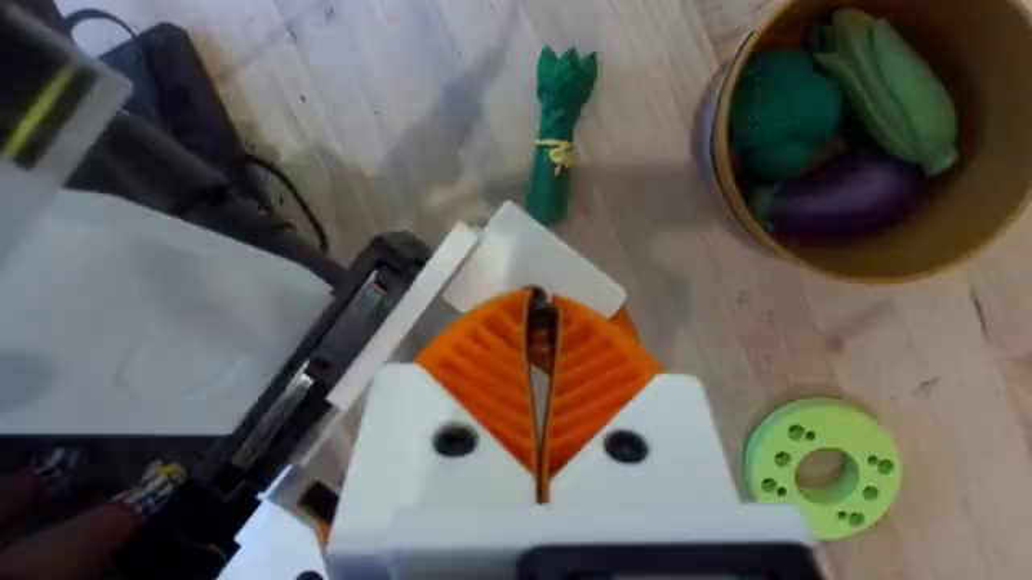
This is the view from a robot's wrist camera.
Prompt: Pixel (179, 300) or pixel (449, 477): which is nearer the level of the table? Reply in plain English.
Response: The one that's lower is pixel (179, 300).

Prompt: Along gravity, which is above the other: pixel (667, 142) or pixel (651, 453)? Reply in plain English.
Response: The one that's higher is pixel (651, 453).

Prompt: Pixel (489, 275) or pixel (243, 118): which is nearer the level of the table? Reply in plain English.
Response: Of pixel (489, 275) and pixel (243, 118), pixel (243, 118) is lower.

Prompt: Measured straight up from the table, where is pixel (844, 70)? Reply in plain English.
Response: Relative to the table, the height of pixel (844, 70) is 0.060 m.

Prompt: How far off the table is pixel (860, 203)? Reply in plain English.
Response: Measured up from the table, pixel (860, 203) is at 0.044 m.

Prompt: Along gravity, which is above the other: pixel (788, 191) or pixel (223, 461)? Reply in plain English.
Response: Of pixel (788, 191) and pixel (223, 461), pixel (223, 461) is higher.

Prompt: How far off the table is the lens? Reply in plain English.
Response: The camera is 0.370 m above the table.

